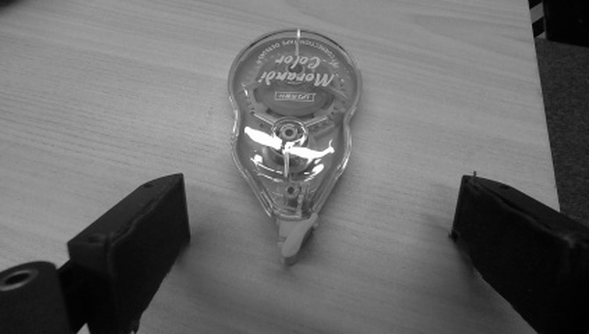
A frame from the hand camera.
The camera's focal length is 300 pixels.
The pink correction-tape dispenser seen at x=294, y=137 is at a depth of 105 millimeters.
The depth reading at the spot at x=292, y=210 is 94 millimeters.
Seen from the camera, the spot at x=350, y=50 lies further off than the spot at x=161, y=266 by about 70 millimeters.
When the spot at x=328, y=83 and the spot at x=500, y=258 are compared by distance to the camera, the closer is the spot at x=500, y=258.
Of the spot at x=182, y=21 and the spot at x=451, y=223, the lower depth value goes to the spot at x=451, y=223.
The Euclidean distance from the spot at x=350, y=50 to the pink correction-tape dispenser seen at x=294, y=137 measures 63 millimeters.
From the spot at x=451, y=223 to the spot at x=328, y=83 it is 66 millimeters.
